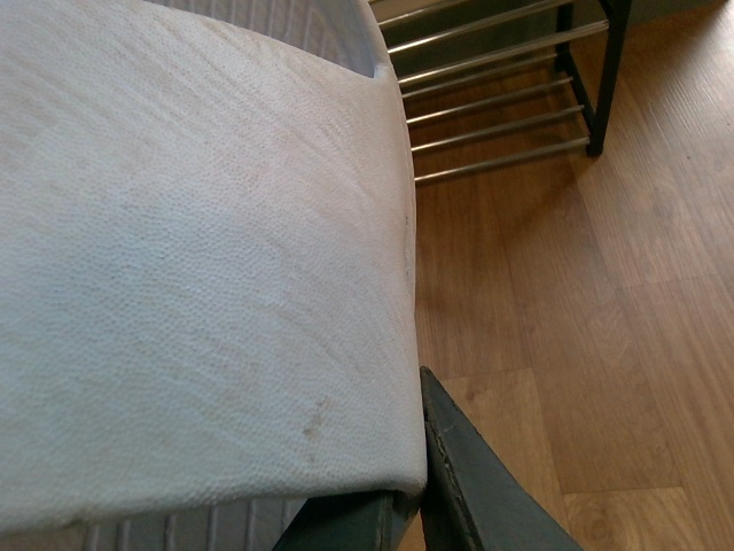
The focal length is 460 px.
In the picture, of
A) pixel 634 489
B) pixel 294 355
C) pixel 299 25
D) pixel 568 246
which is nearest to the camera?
pixel 294 355

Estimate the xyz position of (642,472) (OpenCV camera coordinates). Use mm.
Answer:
(265, 184, 435)

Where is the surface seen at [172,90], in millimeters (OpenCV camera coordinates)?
(-28, -27, 65)

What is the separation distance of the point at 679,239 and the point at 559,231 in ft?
0.415

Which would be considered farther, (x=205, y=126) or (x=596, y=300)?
(x=596, y=300)

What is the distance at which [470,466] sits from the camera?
0.067 metres

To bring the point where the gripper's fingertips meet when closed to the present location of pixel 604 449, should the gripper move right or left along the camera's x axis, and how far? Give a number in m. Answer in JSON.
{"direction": "right", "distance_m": 0.229}

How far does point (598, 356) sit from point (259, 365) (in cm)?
50.7

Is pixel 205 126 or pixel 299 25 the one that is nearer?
pixel 205 126

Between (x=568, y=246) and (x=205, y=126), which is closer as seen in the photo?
(x=205, y=126)

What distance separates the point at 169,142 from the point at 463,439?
2.41 inches

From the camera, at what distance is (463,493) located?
6.3cm

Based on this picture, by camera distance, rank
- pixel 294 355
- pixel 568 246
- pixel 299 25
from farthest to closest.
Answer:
pixel 568 246, pixel 299 25, pixel 294 355

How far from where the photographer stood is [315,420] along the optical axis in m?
0.061

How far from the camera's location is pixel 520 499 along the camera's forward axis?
0.063 meters

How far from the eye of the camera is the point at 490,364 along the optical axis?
0.518 m

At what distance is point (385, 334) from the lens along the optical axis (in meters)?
0.072

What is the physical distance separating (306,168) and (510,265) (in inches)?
20.65

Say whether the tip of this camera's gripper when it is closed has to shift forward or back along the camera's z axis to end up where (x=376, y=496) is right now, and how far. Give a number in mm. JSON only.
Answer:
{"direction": "back", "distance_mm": 40}

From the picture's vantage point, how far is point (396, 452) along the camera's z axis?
0.216ft

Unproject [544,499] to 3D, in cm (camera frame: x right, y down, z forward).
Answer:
(17.6, 21.8, 45.1)

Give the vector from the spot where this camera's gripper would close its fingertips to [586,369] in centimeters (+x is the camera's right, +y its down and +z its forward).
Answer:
(22.7, 7.2, 38.5)

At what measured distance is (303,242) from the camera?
0.065m

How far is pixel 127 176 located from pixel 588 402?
1.669ft

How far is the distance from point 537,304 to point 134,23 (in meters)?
0.522

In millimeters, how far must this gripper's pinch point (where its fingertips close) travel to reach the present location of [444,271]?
495

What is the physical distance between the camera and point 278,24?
113 millimetres
